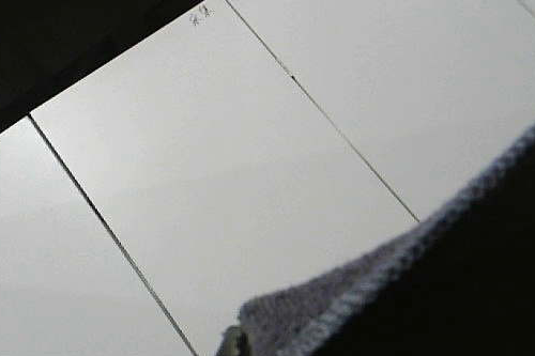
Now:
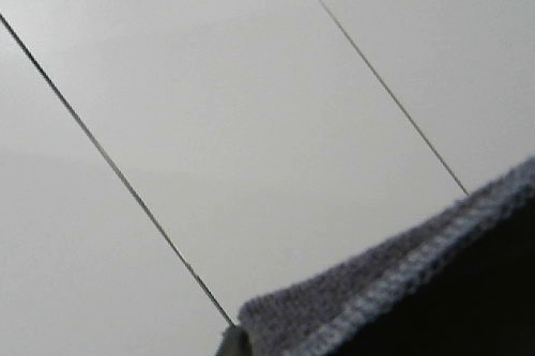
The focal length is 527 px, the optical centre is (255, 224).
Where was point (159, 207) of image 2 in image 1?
[198, 337]
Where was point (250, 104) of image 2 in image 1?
[286, 238]
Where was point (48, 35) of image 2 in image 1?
[105, 180]
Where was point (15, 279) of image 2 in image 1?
out of view
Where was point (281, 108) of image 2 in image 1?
[316, 241]
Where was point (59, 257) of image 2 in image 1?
out of view
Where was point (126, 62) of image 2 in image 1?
[173, 202]
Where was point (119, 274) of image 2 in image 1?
out of view
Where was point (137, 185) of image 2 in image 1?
[178, 315]
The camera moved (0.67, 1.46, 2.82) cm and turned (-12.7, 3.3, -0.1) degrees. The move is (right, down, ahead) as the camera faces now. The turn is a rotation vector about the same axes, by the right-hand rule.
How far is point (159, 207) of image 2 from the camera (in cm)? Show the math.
Same point in image 1: (198, 337)
Lens distortion: small
Without the rotation = (198, 337) rotated by (12.7, -3.3, 0.1) degrees = (168, 219)
Disparity in y = 219 - 207 = 12 px
Pixels from centre = 219 - 224 = -5 px
Depth = (focal length × move down - pixels from centre × move ahead) / disparity = (527 × 1.46 - (-5) × 2.82) / 12 = (769.42 - (-14.1)) / 12 = 783.52 / 12 = 65.3 cm
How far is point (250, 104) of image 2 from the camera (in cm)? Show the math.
Same point in image 1: (286, 238)
Lens distortion: small
Without the rotation = (286, 238) rotated by (12.7, -3.3, 0.1) degrees = (256, 120)
Disparity in y = 120 - 104 = 16 px
Pixels from centre = 120 - 224 = -104 px
Depth = (focal length × move down - pixels from centre × move ahead) / disparity = (527 × 1.46 - (-104) × 2.82) / 16 = (769.42 - (-293.28)) / 16 = 1062.7 / 16 = 66.4 cm
